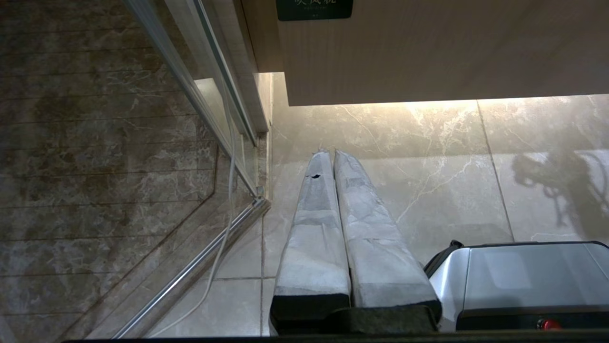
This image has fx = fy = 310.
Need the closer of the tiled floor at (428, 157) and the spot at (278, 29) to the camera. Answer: The spot at (278, 29)
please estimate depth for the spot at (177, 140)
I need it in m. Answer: About 0.79 m
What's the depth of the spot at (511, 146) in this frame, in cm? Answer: About 78 cm
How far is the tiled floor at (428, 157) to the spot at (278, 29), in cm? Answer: About 49 cm
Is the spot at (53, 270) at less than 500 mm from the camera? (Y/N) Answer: N
